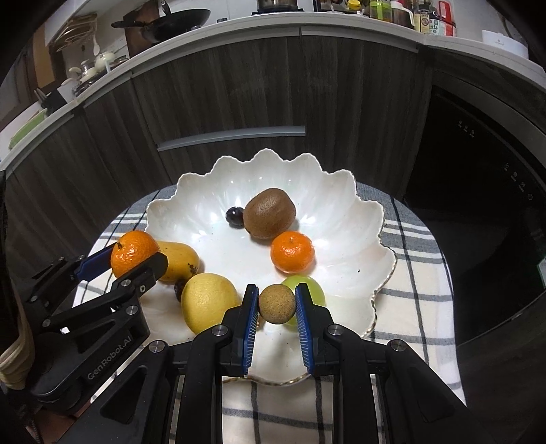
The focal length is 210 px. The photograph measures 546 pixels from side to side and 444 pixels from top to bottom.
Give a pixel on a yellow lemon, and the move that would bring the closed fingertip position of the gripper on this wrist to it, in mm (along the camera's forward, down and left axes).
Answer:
(208, 302), offset (40, 22, 59)

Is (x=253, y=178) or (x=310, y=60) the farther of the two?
(x=310, y=60)

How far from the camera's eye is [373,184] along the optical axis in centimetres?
76.0

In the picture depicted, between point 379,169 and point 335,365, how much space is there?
79.3 centimetres

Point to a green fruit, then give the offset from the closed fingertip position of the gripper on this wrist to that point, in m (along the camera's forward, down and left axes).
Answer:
[316,290], offset (0.043, 0.011, -0.033)

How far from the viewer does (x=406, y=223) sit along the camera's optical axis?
0.27 meters

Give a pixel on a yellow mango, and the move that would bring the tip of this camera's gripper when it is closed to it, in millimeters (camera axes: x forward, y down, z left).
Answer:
(177, 261), offset (84, -7, 109)

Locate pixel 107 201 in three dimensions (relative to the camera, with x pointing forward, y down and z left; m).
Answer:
(0.824, -0.176, 0.874)

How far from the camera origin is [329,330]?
0.253ft

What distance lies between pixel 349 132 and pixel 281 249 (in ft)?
1.91

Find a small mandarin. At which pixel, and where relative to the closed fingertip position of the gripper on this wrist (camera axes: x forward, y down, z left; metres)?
(292,251), offset (0.081, -0.020, -0.016)

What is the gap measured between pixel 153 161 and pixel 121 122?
24.3cm

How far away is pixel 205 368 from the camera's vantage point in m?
0.06

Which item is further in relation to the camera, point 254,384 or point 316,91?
point 316,91

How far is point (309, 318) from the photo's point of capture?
0.09 m

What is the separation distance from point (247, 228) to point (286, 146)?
53.3 cm

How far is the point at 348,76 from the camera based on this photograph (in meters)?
0.46

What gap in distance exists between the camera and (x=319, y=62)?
442 mm

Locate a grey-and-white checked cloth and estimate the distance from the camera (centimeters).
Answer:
(413, 273), 21.9 centimeters

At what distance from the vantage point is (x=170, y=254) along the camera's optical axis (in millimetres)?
212

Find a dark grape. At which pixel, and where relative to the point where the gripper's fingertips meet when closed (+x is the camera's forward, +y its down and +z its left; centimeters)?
(234, 216), offset (14.0, -6.1, 5.5)

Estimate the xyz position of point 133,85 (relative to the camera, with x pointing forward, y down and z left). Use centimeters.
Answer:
(48.2, -54.5, 52.0)

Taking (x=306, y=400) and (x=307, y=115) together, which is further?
(x=307, y=115)
